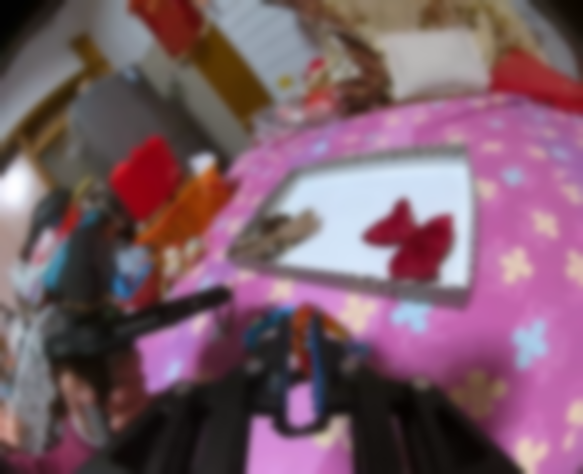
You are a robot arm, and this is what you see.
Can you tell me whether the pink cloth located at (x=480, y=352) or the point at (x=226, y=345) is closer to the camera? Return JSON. {"result": "pink cloth located at (x=480, y=352)"}
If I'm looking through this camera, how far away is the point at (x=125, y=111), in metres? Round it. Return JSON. {"result_m": 0.97}
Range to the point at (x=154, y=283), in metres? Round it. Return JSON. {"result_m": 0.46}
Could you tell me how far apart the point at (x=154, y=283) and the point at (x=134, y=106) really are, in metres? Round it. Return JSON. {"result_m": 1.26}
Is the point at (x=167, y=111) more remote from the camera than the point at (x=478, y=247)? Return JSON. {"result": true}
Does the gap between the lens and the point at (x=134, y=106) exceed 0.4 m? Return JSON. {"result": true}
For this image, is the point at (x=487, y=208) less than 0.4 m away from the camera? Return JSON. {"result": true}
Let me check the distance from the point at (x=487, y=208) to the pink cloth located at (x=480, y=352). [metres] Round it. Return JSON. {"result_m": 0.16}
